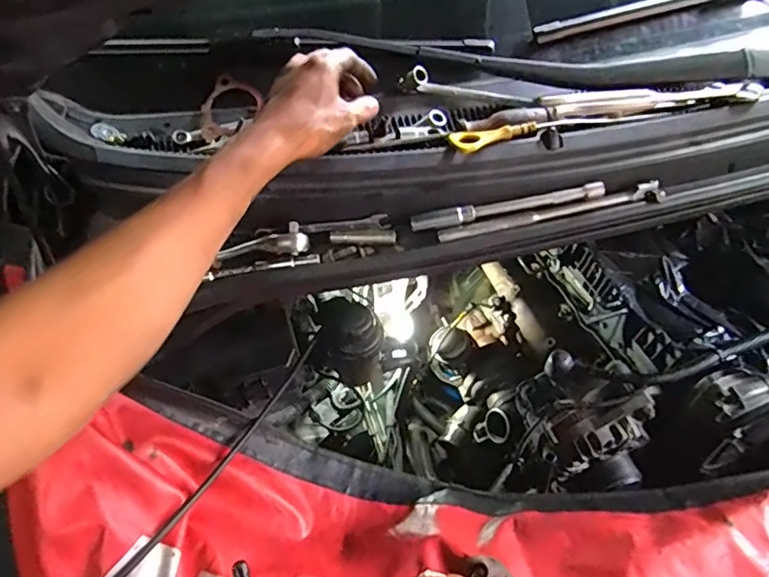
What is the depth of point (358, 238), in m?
0.548
